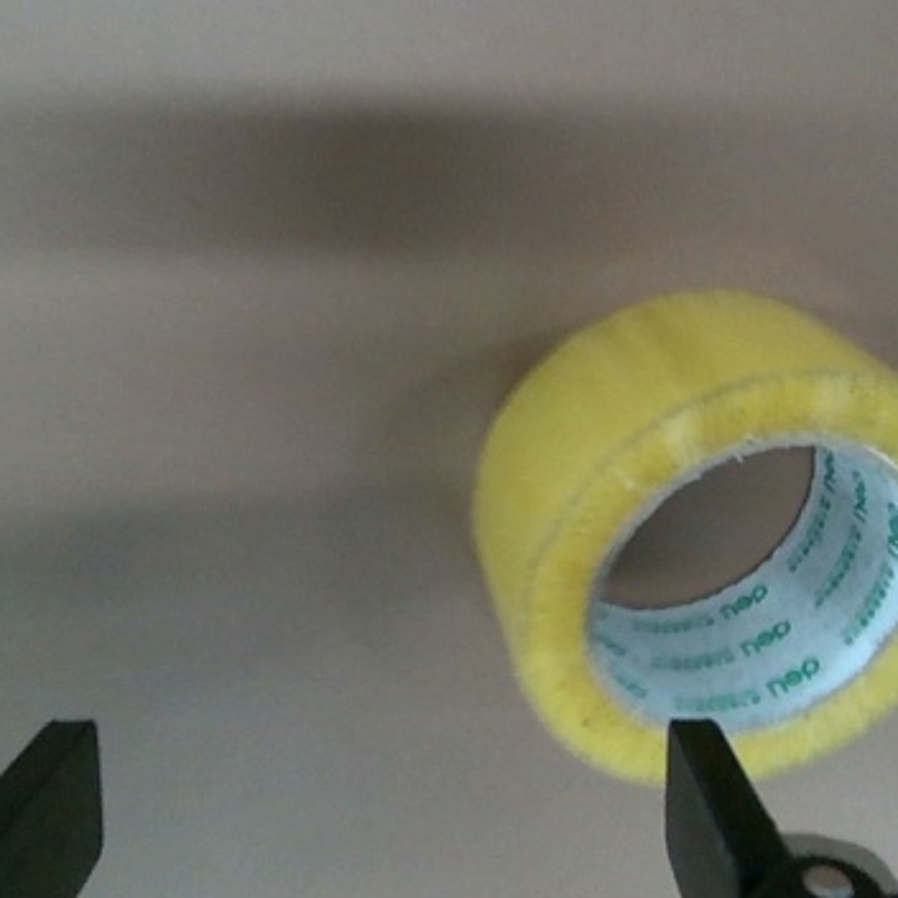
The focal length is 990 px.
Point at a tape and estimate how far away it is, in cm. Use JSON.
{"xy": [679, 386], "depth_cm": 18.7}
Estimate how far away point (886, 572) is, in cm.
22.1
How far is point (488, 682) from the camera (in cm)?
25.9
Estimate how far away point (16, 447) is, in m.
0.211
